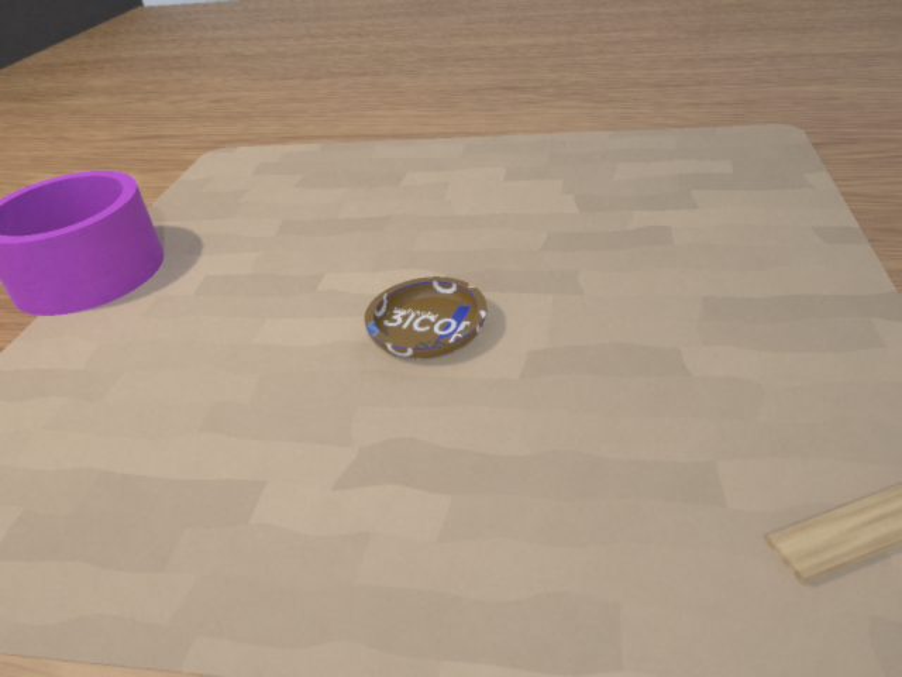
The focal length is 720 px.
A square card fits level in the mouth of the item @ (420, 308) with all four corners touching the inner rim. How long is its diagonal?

0.053 meters.

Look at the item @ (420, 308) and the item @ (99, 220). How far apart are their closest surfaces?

0.157 meters.

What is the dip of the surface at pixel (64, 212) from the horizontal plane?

90°.

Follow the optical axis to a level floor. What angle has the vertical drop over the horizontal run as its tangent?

37°.

